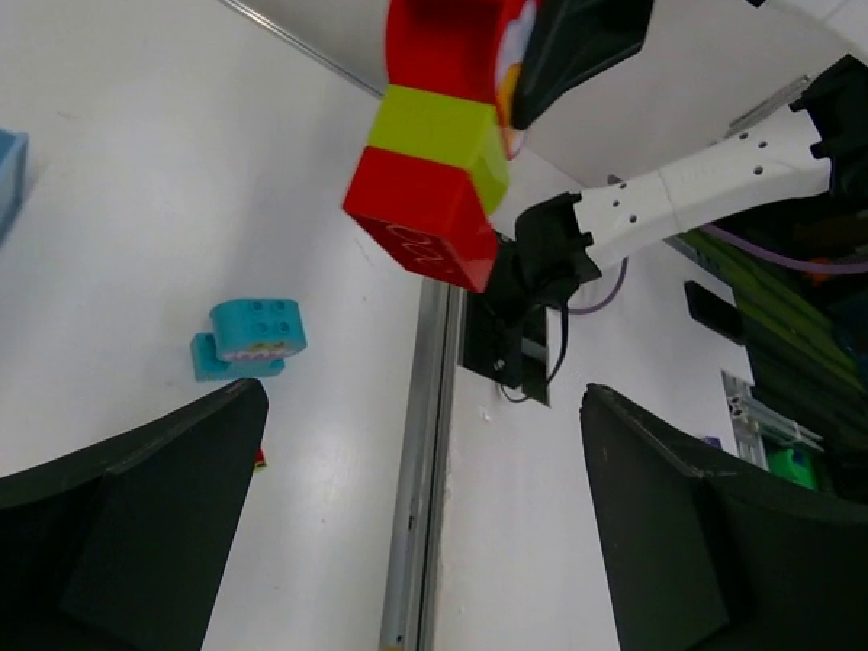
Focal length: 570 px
Forward distance along the gripper's axis, fingertips to the red lego located at (417,205)? Round it. Say it as you would aloud.

four centimetres

What forward advance puts the fingertips level with the light blue bin located at (0,150)? Round it. Say it as you would aloud.

twenty-three centimetres

Need the left-right offset of the cyan lego located at (256,331) wrt the fingertips. Round it. Say it as you would aloud.

twelve centimetres left

How far apart sideways are the gripper tips and the light blue bin located at (0,150), and in what direction? Round it. Say it as you would aloud.

twenty-seven centimetres left

